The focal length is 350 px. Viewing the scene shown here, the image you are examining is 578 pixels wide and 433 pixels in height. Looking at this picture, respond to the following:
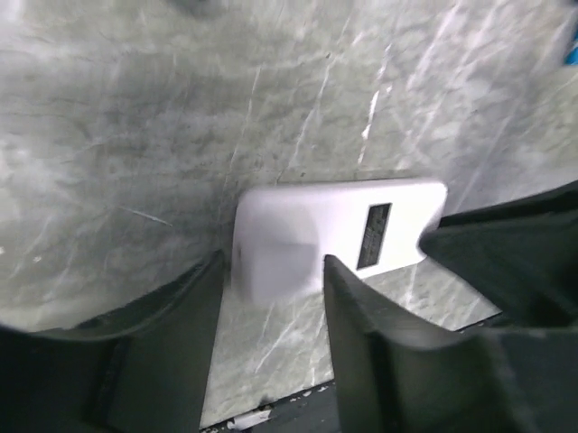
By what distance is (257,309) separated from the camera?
0.605 ft

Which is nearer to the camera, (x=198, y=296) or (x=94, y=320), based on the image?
(x=94, y=320)

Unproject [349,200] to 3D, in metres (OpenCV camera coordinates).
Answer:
(0.029, -0.008, 0.165)

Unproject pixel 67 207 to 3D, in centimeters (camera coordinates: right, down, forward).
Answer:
(-7.4, -0.4, 11.8)

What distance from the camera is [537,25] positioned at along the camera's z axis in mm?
227

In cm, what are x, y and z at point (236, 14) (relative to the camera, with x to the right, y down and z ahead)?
(-1.8, -7.2, 12.4)

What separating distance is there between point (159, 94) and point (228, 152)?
0.034m

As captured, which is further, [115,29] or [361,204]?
[361,204]

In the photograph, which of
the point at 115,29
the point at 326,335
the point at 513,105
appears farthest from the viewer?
the point at 513,105

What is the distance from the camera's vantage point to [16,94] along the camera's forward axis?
0.327ft

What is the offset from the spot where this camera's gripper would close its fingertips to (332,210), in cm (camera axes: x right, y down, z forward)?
(2.6, -2.1, 1.2)

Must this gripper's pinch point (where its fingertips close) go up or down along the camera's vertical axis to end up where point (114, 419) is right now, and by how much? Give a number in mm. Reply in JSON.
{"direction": "down", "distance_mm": 19}

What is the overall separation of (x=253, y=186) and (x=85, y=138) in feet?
0.217

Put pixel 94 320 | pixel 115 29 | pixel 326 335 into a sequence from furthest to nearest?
pixel 326 335, pixel 115 29, pixel 94 320

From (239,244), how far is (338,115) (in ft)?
0.250

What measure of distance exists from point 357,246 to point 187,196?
8.8 cm

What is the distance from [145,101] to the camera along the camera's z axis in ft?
0.390

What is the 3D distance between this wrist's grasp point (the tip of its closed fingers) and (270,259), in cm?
0.2

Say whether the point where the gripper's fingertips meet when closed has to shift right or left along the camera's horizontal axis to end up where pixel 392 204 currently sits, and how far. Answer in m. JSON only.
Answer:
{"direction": "right", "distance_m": 0.060}

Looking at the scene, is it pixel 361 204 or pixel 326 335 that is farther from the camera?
pixel 326 335

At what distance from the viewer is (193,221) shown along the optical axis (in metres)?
0.145

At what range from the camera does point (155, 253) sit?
141mm

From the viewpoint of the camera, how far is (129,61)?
112 mm

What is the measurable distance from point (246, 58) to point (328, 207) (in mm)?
70

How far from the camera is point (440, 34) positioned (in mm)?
182

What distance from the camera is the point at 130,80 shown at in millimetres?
114

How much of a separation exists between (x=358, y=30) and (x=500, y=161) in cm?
17.7
